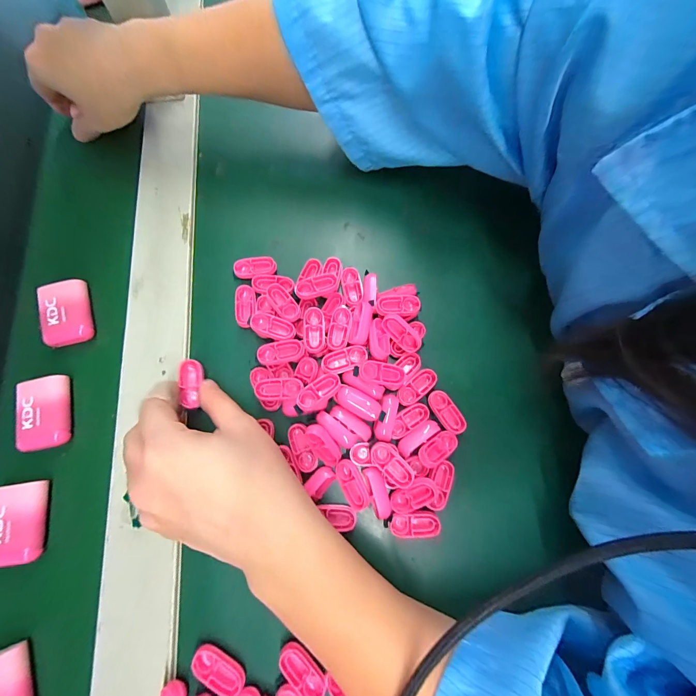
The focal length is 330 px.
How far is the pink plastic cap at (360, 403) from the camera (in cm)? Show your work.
Edges: (337, 391), (379, 415)
True span ~ 3.5 cm
Apparent span = sqrt((379 - 337)**2 + (415 - 391)**2) = 48 px
Depth = focal length * true span / apparent span = 330 * 3.5 / 48 = 24.1 cm
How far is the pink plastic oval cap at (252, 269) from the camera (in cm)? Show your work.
Edges: (233, 270), (276, 264)
True span ~ 3.6 cm
Apparent span = sqrt((276 - 233)**2 + (270 - 264)**2) = 43 px
Depth = focal length * true span / apparent span = 330 * 3.6 / 43 = 27.6 cm
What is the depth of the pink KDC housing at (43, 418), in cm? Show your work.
Edges: (44, 376), (44, 449)
True span ~ 5.4 cm
Apparent span = 449 - 376 = 73 px
Depth = focal length * true span / apparent span = 330 * 5.4 / 73 = 24.4 cm
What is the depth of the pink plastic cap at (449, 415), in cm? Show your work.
Edges: (432, 391), (461, 433)
True span ~ 3.8 cm
Apparent span = sqrt((461 - 432)**2 + (433 - 391)**2) = 51 px
Depth = focal length * true span / apparent span = 330 * 3.8 / 51 = 24.6 cm
